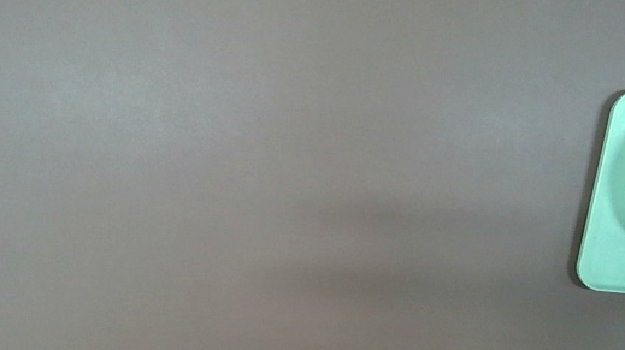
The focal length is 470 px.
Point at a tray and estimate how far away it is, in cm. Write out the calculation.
Location: (619, 257)
Edges: (618, 100), (618, 291)
Span in pixels = 291 - 100 = 191 px
True span ≈ 25.5 cm
Depth = focal length × true span / span in pixels = 470 × 25.5 / 191 = 62.7 cm
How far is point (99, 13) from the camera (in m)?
0.565
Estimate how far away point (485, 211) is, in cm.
61.5
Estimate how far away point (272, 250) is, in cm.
61.7
